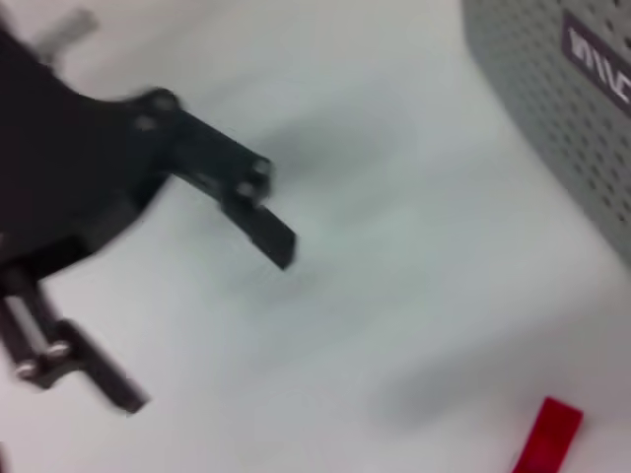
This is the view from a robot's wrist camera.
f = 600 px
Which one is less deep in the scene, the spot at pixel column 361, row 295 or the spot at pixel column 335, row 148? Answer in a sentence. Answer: Comparing the spot at pixel column 361, row 295 with the spot at pixel column 335, row 148, the nearer to the camera is the spot at pixel column 361, row 295.
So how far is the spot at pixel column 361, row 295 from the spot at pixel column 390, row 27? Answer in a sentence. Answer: The direct distance between the spot at pixel column 361, row 295 and the spot at pixel column 390, row 27 works out to 7.6 inches.
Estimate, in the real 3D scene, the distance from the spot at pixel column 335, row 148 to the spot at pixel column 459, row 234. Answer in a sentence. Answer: The actual distance between the spot at pixel column 335, row 148 and the spot at pixel column 459, row 234 is close to 3.8 inches.
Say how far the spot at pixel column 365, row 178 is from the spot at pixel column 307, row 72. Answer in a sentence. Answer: The direct distance between the spot at pixel column 365, row 178 and the spot at pixel column 307, row 72 works out to 4.0 inches.
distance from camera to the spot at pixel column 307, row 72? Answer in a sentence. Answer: Along the camera's viewing axis, the spot at pixel column 307, row 72 is 15.6 inches out.
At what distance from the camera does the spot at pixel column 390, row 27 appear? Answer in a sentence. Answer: The z-distance from the camera to the spot at pixel column 390, row 27 is 15.6 inches.
